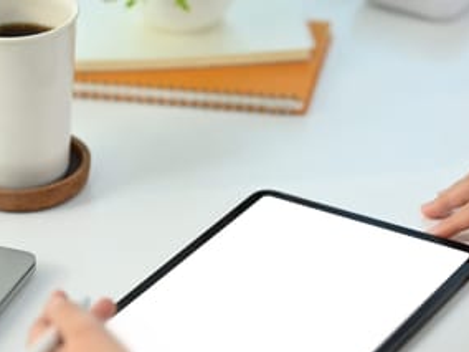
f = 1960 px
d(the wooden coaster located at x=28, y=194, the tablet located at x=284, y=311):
22 cm
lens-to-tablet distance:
126 cm
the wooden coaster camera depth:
137 cm
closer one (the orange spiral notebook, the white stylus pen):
the white stylus pen
